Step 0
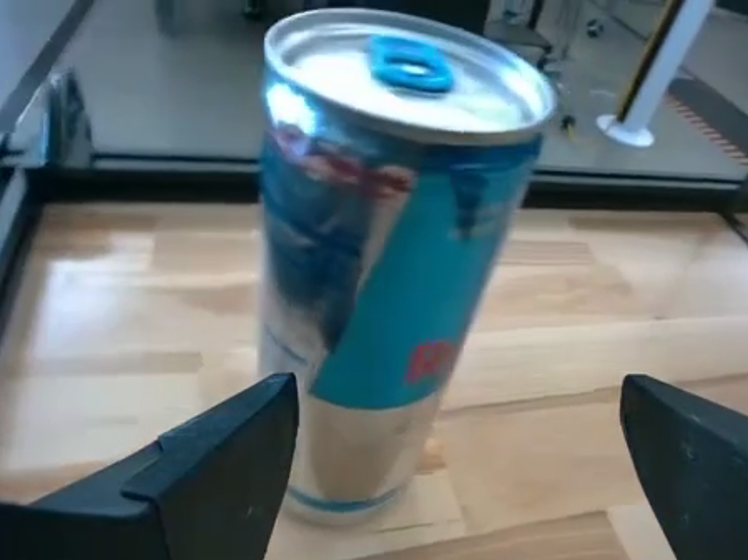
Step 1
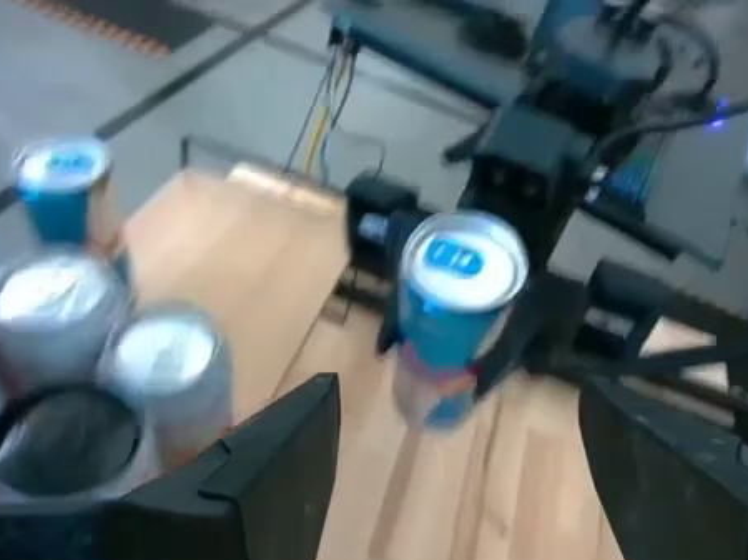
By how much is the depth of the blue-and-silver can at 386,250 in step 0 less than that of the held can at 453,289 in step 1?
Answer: 0.119 meters
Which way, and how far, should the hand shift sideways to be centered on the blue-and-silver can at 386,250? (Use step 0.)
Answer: Left: 0.015 meters
